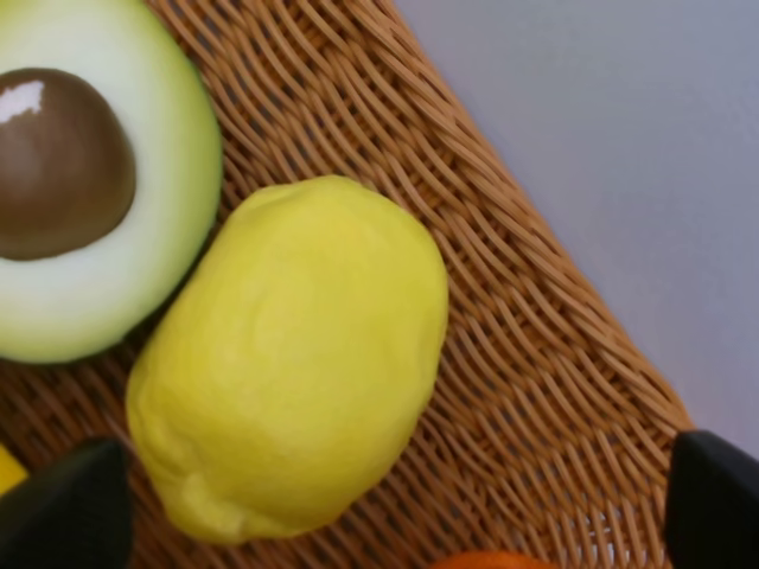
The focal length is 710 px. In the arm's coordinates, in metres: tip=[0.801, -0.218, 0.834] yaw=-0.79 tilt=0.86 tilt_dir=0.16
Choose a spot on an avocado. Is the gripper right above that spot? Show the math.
Avocado: pixel (83, 178)
Where the gripper would land: (346, 474)
Error right in the image ≈ -0.048 m
Error up in the image ≈ 0.054 m
Image right, in the arm's axes = (cos(yaw), sin(yaw)) = (cos(-0.79), sin(-0.79)) = (0.704, -0.710)
Image up, in the arm's axes = (-sin(yaw), cos(yaw)) = (0.710, 0.704)
Move = error right * image right + error up * image up = -0.048 * (0.704, -0.710) + 0.054 * (0.710, 0.704) = (0.005, 0.072) m
Goal = tip + move = (0.801, -0.218) + (0.005, 0.072) = (0.806, -0.146) m
Distance to move = sqrt(0.005^2 + 0.072^2) = 0.072 m
Lined up (within 0.02 m)? 0.072 >= 0.02, so no
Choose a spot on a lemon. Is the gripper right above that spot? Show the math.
Lemon: pixel (291, 357)
Where the gripper would land: (346, 474)
Error right in the image ≈ -0.013 m
Error up in the image ≈ 0.021 m
Image right, in the arm's axes = (cos(yaw), sin(yaw)) = (cos(-0.79), sin(-0.79)) = (0.704, -0.710)
Image up, in the arm's axes = (-sin(yaw), cos(yaw)) = (0.710, 0.704)
Move = error right * image right + error up * image up = -0.013 * (0.704, -0.710) + 0.021 * (0.710, 0.704) = (0.006, 0.024) m
Goal = tip + move = (0.801, -0.218) + (0.006, 0.024) = (0.807, -0.194) m
Distance to move = sqrt(0.006^2 + 0.024^2) = 0.025 m
Lined up (within 0.02 m)? 0.025 >= 0.02, so no
